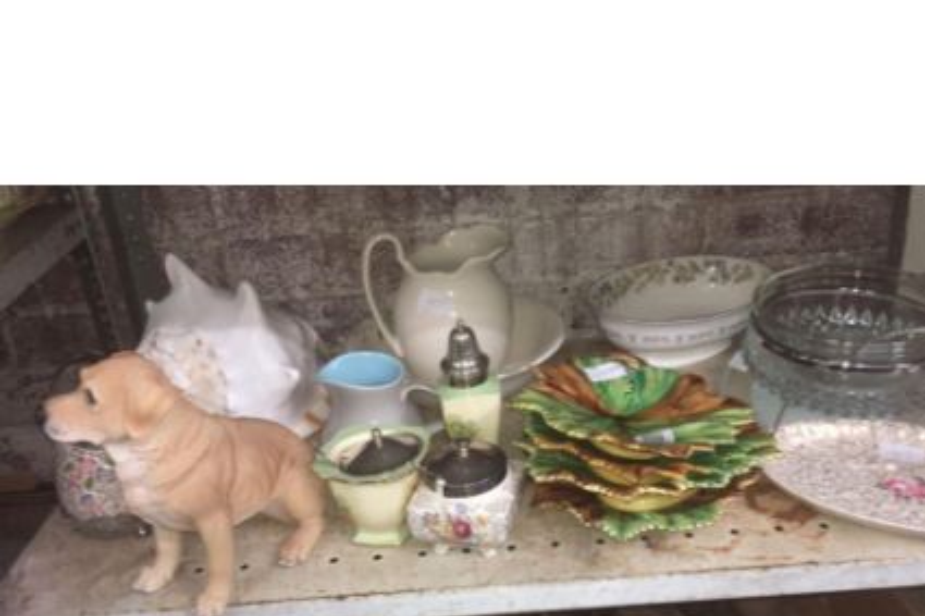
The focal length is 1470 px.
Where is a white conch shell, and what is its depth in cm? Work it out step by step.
Position in the image: (233, 351)
Endpoints: (146, 303), (318, 405)
Span in the image = sqrt((318 - 146)^2 + (405 - 303)^2) = 200 px
True span: about 20.9 cm
Depth = focal length * true span / span in the image = 1470 * 20.9 / 200 = 153.6 cm
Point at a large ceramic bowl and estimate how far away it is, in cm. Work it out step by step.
Position in the image: (675, 305)
Endpoints: (599, 318), (769, 273)
Span in the image = sqrt((769 - 599)^2 + (318 - 273)^2) = 176 px
True span: about 20.7 cm
Depth = focal length * true span / span in the image = 1470 * 20.7 / 176 = 172.9 cm
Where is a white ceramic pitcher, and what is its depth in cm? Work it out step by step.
Position in the image: (445, 297)
Endpoints: (399, 355), (499, 229)
Span in the image = sqrt((499 - 399)^2 + (355 - 229)^2) = 161 px
True span: about 17.1 cm
Depth = focal length * true span / span in the image = 1470 * 17.1 / 161 = 156.1 cm
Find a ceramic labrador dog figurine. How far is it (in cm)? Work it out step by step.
Position in the image: (190, 469)
Endpoints: (75, 390), (310, 551)
Span in the image = sqrt((310 - 75)^2 + (551 - 390)^2) = 285 px
True span: about 26.3 cm
Depth = focal length * true span / span in the image = 1470 * 26.3 / 285 = 135.7 cm
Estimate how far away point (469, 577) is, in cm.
138.5
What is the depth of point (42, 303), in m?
1.89
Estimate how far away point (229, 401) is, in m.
1.52
